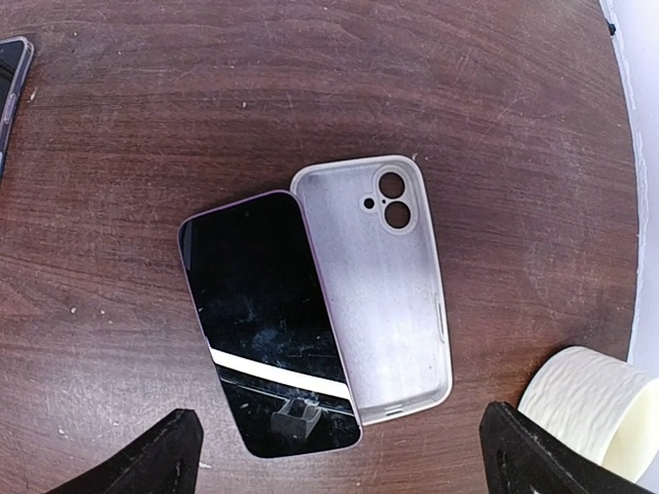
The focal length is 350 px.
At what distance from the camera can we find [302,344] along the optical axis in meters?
0.173

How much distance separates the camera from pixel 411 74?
0.682 ft

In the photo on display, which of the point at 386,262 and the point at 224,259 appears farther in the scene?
the point at 386,262

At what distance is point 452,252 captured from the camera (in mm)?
208

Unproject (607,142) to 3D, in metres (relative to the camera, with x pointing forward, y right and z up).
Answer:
(0.241, 0.247, 0.093)

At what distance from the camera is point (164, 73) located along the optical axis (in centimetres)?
18.1

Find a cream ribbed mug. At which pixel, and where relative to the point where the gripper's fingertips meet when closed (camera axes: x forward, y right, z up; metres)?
(593,406), offset (0.064, 0.157, -0.044)

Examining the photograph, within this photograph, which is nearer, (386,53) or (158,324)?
(158,324)

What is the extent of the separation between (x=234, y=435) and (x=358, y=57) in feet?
0.814

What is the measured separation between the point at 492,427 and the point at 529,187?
0.622ft

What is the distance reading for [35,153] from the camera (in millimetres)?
164

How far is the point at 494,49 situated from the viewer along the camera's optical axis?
0.222m

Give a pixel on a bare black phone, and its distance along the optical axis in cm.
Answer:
[269, 319], 17.3 cm

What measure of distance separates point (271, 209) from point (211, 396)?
113 millimetres

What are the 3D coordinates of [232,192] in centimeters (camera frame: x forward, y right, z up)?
(18.7, -5.7, 2.9)

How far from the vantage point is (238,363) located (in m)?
0.174

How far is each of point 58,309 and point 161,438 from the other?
6.18 inches

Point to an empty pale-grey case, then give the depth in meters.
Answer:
(376, 289), 0.195 meters

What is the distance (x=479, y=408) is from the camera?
0.688 ft
